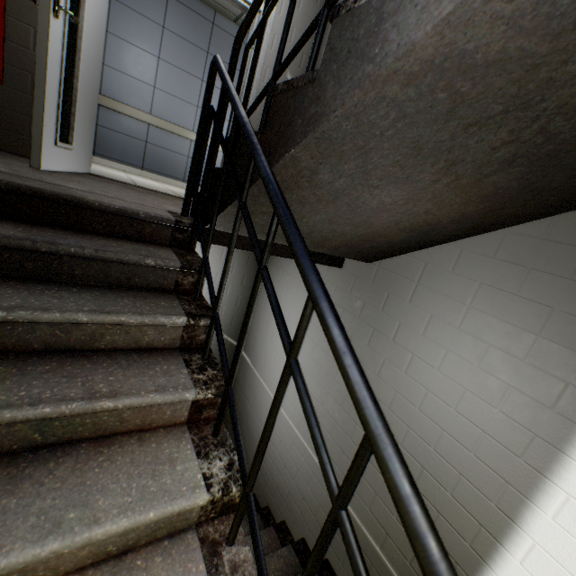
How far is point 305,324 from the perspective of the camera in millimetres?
771

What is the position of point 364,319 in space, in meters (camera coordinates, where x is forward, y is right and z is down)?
(2.58, 0.68, 0.29)

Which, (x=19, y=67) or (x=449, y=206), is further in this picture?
(x=19, y=67)

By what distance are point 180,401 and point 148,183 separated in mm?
3950

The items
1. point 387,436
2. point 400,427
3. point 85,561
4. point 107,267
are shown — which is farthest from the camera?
point 400,427

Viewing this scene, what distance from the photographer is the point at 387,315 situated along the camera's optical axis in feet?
7.82

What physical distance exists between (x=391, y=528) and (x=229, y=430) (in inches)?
117

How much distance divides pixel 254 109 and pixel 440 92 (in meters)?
0.96

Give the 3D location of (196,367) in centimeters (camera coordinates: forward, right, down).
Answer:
(129, -41, 36)

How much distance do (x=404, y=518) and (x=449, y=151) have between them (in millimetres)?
1101

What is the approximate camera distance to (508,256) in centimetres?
173

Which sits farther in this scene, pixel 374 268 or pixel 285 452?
pixel 285 452

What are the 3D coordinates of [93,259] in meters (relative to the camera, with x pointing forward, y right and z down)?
(1.34, -0.90, -0.13)

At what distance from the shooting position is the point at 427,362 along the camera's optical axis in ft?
6.79

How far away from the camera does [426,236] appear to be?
6.23 feet

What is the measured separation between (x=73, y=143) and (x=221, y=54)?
4.94 meters

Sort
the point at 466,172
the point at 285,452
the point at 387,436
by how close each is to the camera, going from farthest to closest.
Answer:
the point at 285,452
the point at 466,172
the point at 387,436

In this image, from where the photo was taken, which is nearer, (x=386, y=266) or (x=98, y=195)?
(x=98, y=195)

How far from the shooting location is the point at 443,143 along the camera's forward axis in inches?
38.9

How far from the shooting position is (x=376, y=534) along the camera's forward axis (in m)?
2.27

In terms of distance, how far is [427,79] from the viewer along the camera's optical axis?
0.74m

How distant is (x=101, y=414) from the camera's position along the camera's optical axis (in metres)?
1.00

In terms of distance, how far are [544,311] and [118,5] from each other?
7.17 m
